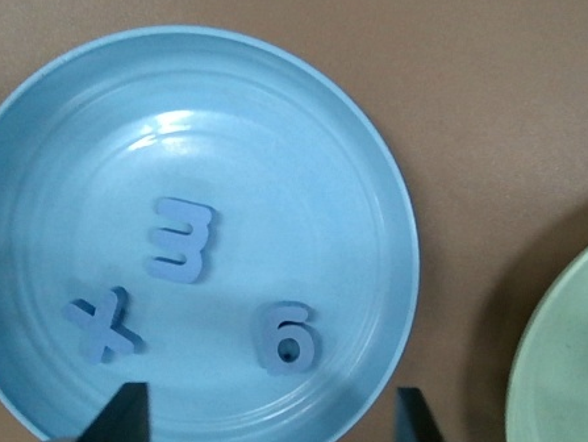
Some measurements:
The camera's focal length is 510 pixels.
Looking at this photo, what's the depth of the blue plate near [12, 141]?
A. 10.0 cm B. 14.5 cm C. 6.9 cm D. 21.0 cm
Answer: D
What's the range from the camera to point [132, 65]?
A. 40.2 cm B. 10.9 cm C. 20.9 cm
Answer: C
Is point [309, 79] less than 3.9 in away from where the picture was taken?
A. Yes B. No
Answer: B
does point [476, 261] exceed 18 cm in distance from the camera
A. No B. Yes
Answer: B
